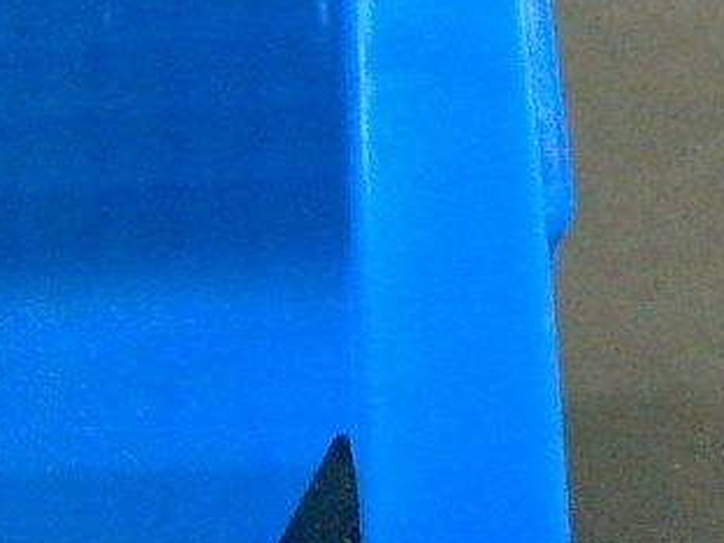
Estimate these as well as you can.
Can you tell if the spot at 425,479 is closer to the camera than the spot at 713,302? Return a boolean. True
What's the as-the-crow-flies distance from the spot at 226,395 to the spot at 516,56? The spot at 226,395 and the spot at 516,56 sit about 16.1 centimetres from each other.
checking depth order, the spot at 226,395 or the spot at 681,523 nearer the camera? Between the spot at 226,395 and the spot at 681,523, the one that comes first in depth is the spot at 226,395.
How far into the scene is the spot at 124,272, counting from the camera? The spot at 124,272 is at a depth of 22.8 centimetres.
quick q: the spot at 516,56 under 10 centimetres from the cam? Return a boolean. True
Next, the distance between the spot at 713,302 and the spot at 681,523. The spot at 681,523 lies at a distance from the spot at 713,302 of about 12.4 centimetres.
